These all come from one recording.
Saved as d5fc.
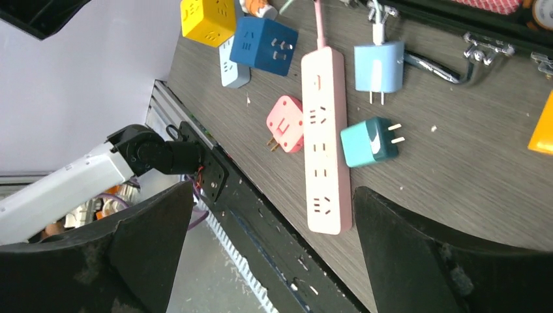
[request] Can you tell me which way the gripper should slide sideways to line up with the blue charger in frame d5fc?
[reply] Right.
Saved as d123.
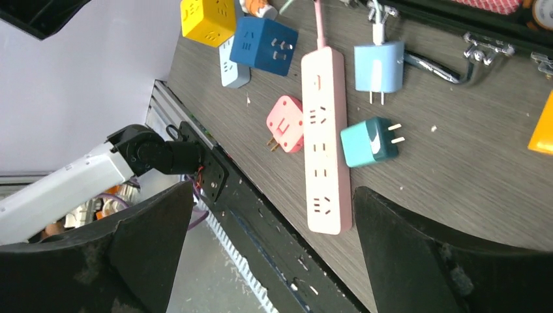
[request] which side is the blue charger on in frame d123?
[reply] Right.
